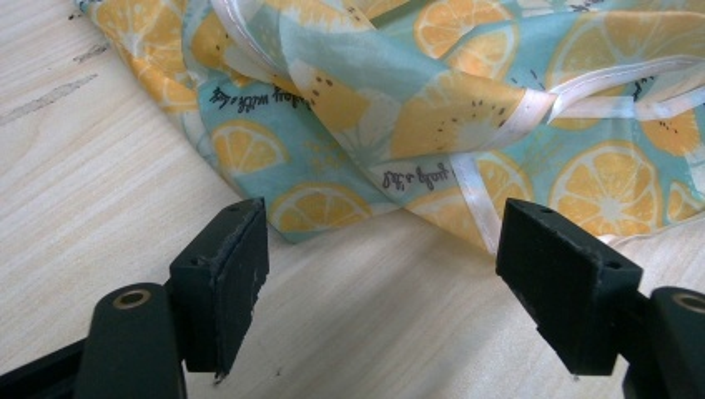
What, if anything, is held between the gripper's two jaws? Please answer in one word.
Nothing

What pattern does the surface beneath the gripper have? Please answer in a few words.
Pale wood grain

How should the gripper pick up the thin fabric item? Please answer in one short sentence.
Pinch a raised fold or edge gently and lift it slowly to avoid snagging the material.

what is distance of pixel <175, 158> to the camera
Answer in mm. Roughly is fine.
Around 145 mm.

